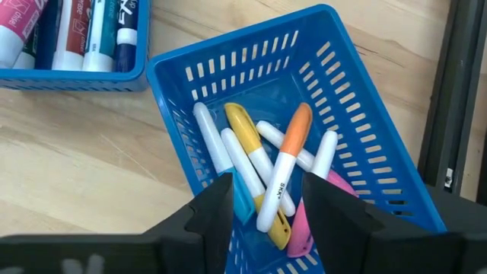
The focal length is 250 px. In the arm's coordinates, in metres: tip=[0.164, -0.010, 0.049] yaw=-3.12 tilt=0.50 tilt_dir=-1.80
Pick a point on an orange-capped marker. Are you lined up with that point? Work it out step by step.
Orange-capped marker: at (300, 125)
Going straight down, the gripper lands at: (249, 177)
Offset right in the image ~ 0.032 m
Offset up in the image ~ 0.034 m
Image right, in the arm's axes = (cos(yaw), sin(yaw)) = (cos(-3.12), sin(-3.12)) = (-1.000, -0.022)
Image up, in the arm's axes = (-sin(yaw), cos(yaw)) = (0.022, -1.000)
Move = offset right * image right + offset up * image up = 0.032 * (-1.000, -0.022) + 0.034 * (0.022, -1.000) = (-0.031, -0.035) m
Goal = tip + move = (0.164, -0.010) + (-0.031, -0.035) = (0.133, -0.045) m
Length of the move = sqrt((-0.031)**2 + (-0.035)**2) = 0.047 m
Lined up (within 0.02 m)? 0.047 >= 0.02, so no
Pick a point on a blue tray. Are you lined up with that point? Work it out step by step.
Blue tray: at (284, 62)
Going straight down, the gripper lands at: (249, 177)
Offset right in the image ~ 0.026 m
Offset up in the image ~ 0.083 m
Image right, in the arm's axes = (cos(yaw), sin(yaw)) = (cos(-3.12), sin(-3.12)) = (-1.000, -0.022)
Image up, in the arm's axes = (-sin(yaw), cos(yaw)) = (0.022, -1.000)
Move = offset right * image right + offset up * image up = 0.026 * (-1.000, -0.022) + 0.083 * (0.022, -1.000) = (-0.024, -0.084) m
Goal = tip + move = (0.164, -0.010) + (-0.024, -0.084) = (0.140, -0.094) m
Length of the move = sqrt((-0.024)**2 + (-0.084)**2) = 0.087 m
Lined up (within 0.02 m)? 0.087 >= 0.02, so no
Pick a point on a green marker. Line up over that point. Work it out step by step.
Green marker: at (102, 34)
Going straight down, the gripper lands at: (249, 177)
Offset right in the image ~ -0.100 m
Offset up in the image ~ 0.093 m
Image right, in the arm's axes = (cos(yaw), sin(yaw)) = (cos(-3.12), sin(-3.12)) = (-1.000, -0.022)
Image up, in the arm's axes = (-sin(yaw), cos(yaw)) = (0.022, -1.000)
Move = offset right * image right + offset up * image up = -0.100 * (-1.000, -0.022) + 0.093 * (0.022, -1.000) = (0.102, -0.091) m
Goal = tip + move = (0.164, -0.010) + (0.102, -0.091) = (0.266, -0.101) m
Length of the move = sqrt(0.102**2 + (-0.091)**2) = 0.137 m
Lined up before the move (within 0.02 m)? 0.137 >= 0.02, so no
